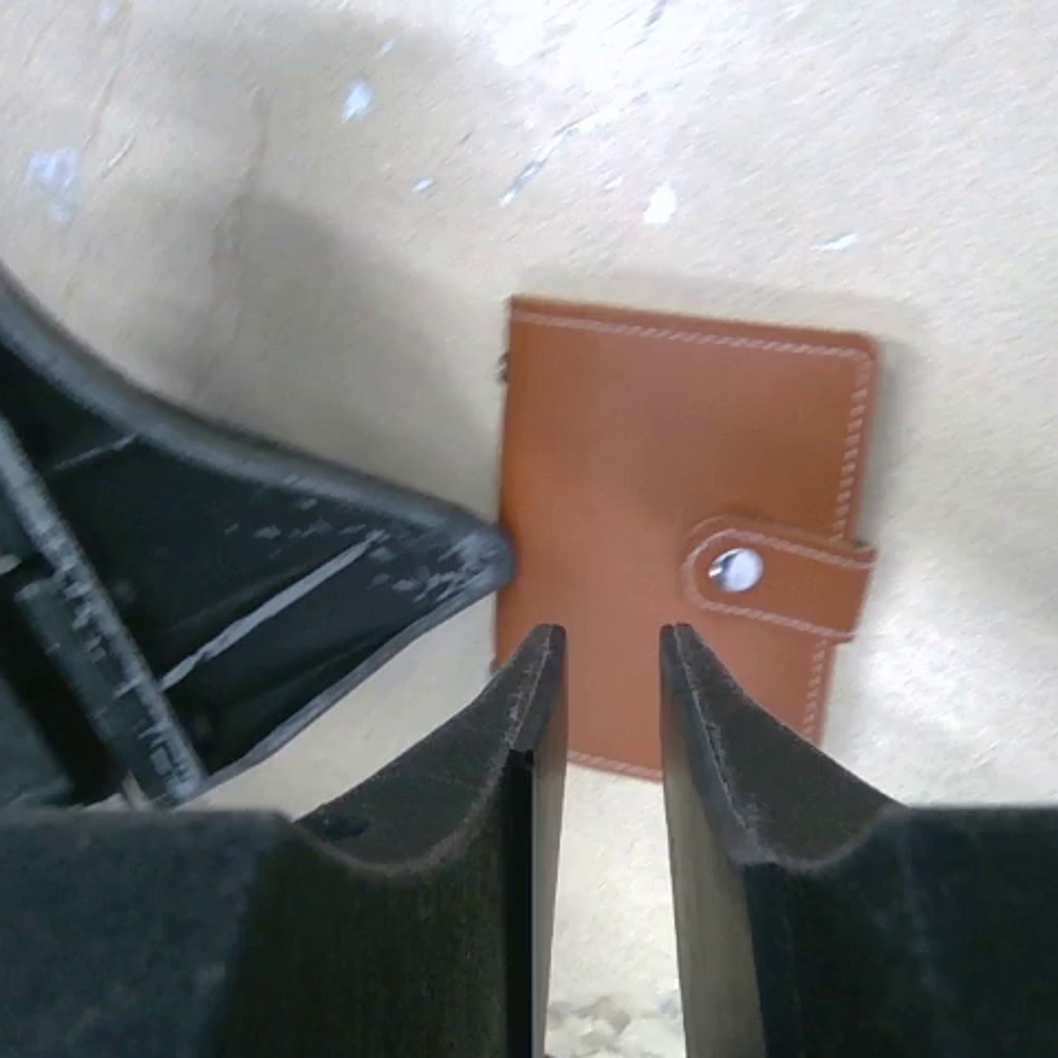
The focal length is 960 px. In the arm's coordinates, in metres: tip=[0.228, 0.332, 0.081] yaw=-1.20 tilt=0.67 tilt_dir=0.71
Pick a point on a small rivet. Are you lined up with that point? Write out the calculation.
Small rivet: at (737, 567)
Going straight down, the gripper lands at: (686, 546)
Error right in the picture ≈ 0.011 m
Error up in the picture ≈ -0.003 m
Picture right, in the arm's axes = (cos(yaw), sin(yaw)) = (cos(-1.20), sin(-1.20)) = (0.362, -0.932)
Picture up, in the arm's axes = (-sin(yaw), cos(yaw)) = (0.932, 0.362)
Move = error right × picture right + error up × picture up = 0.011 × (0.362, -0.932) + (-0.003) × (0.932, 0.362) = (0.001, -0.011) m
Goal = tip + move = (0.228, 0.332) + (0.001, -0.011) = (0.229, 0.321) m
Distance to move = √(0.001² + (-0.011)²) = 0.011 m
Lined up (within 0.02 m)? 0.011 < 0.02, so yes
